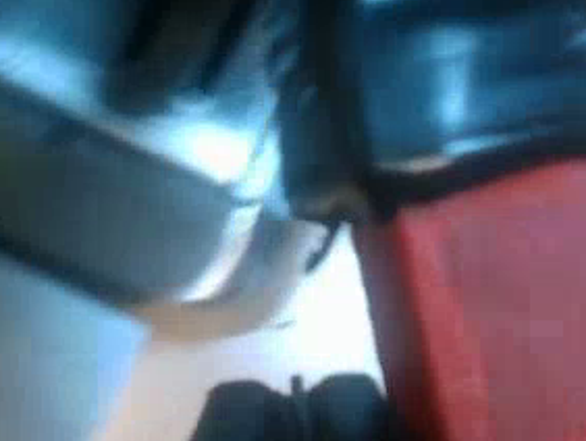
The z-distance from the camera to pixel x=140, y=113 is 237 millimetres.
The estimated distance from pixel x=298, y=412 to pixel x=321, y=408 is 2 millimetres.
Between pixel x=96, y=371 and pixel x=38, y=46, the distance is 62 millimetres.
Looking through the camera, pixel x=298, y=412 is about 108 millimetres away.
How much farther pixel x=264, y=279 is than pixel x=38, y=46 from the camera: 37 millimetres.
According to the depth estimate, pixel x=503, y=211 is 98 millimetres from the camera.
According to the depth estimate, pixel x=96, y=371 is 236 millimetres from the camera.
